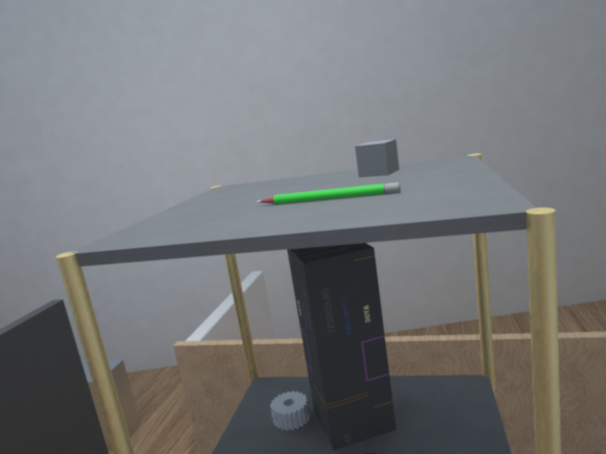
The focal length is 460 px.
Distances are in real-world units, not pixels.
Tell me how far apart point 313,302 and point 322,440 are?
17.0 centimetres

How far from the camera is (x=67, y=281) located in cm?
32.4

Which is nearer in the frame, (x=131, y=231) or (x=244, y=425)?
(x=131, y=231)

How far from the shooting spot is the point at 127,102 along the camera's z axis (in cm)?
265.0

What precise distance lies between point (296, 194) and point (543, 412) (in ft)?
0.76

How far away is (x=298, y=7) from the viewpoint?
2.56 m

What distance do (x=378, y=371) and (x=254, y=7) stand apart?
99.01 inches

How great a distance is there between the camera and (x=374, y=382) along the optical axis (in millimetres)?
477

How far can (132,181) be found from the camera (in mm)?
2756

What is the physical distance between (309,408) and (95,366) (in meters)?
0.29

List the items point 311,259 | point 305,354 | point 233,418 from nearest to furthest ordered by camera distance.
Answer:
point 311,259 < point 305,354 < point 233,418

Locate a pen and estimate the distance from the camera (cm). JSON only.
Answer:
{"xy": [333, 194], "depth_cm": 37.1}

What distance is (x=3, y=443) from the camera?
61.5cm

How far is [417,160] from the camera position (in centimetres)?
277.2

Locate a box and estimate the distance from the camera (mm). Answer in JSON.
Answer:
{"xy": [344, 340], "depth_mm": 458}

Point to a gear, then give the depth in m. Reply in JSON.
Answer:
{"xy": [290, 410], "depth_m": 0.523}

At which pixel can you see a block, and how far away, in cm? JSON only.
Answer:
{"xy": [377, 158], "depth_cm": 45.4}

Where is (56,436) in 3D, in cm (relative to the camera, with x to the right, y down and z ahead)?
(-37.7, 32.0, 69.9)

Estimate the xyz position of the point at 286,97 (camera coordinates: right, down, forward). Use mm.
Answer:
(-95, -758, 2667)

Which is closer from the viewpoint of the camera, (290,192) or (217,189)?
(290,192)

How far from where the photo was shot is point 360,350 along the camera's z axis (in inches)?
18.32
